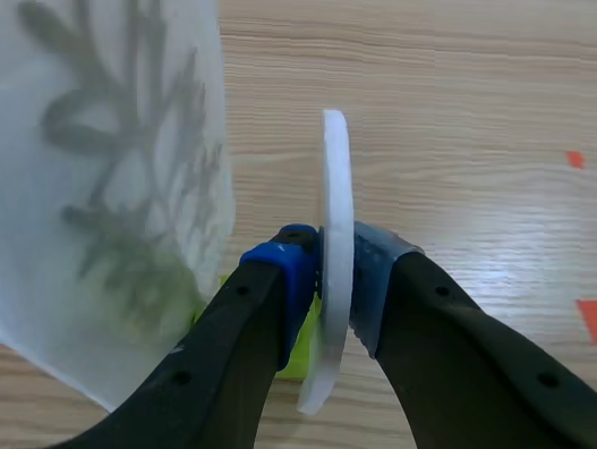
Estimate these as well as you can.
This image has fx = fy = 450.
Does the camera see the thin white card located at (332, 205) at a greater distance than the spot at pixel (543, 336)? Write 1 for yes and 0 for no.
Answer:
0
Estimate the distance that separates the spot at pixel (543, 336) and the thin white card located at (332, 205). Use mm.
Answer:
122 mm
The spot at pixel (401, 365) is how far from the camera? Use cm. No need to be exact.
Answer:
12 cm
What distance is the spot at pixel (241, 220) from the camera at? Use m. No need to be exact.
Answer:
0.20 m
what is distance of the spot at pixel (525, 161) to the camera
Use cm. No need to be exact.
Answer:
23 cm
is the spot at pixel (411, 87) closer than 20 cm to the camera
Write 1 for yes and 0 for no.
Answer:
0
